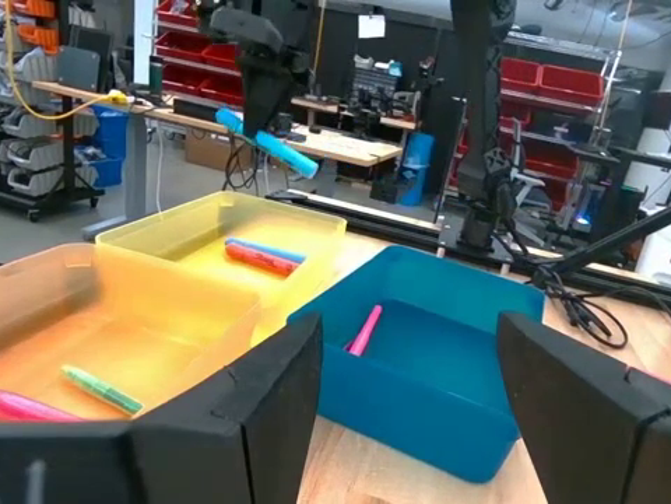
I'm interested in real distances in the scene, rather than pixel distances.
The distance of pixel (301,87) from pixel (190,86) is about 5.09 meters.
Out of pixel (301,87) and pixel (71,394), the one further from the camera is pixel (301,87).
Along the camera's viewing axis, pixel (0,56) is 2.51 meters out.
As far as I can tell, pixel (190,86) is 5.07 meters from the camera.
